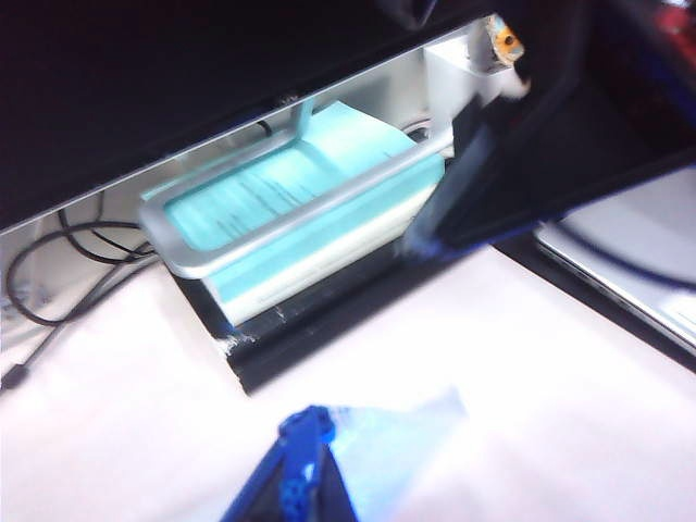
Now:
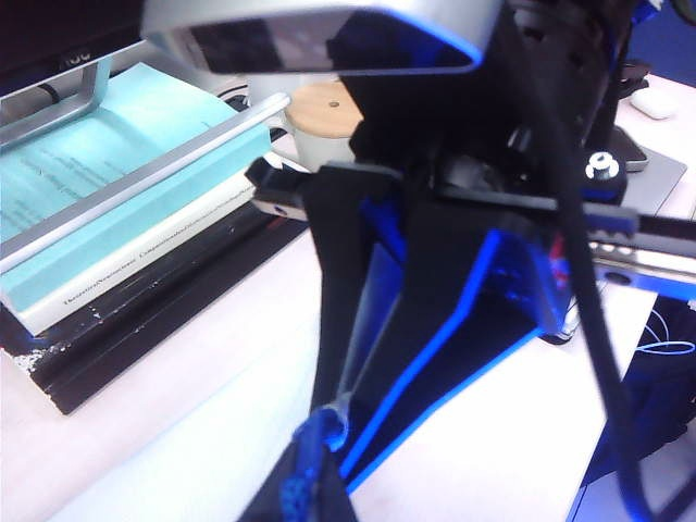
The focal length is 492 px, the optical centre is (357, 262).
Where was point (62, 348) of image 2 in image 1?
[253, 339]
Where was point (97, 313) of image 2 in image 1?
[282, 314]
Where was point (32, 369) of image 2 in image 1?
[228, 353]
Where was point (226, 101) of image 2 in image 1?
[408, 134]
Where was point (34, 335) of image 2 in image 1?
[233, 326]
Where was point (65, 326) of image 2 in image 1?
[257, 321]
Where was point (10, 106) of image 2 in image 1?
[235, 139]
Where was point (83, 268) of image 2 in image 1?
[275, 274]
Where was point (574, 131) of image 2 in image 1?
moved
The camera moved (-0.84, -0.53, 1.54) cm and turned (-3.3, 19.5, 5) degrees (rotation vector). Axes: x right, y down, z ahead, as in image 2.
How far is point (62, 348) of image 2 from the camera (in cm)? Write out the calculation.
Same point in image 1: (253, 339)
Lens distortion: small
With the camera's turn undone = (253, 339) rotated by (3.3, -19.5, -5) degrees = (66, 337)
Shift in y = 337 − 348 = -11 px
Pixels from centre = 337 − 262 = 75 px
Depth = (focal length × move down − pixels from centre × move ahead) ÷ shift = (492 × (-0.53) − 75 × 1.54) ÷ (-11) = (-260.76 − 115.5) ÷ (-11) = -376.26 ÷ (-11) = 34.2 cm
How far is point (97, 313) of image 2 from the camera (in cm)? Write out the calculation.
Same point in image 1: (282, 314)
Lens distortion: small
With the camera's turn undone = (282, 314) rotated by (3.3, -19.5, -5) degrees = (99, 305)
Shift in y = 305 − 313 = -8 px, too small to triangulate
Depth ≈ 36.5 cm
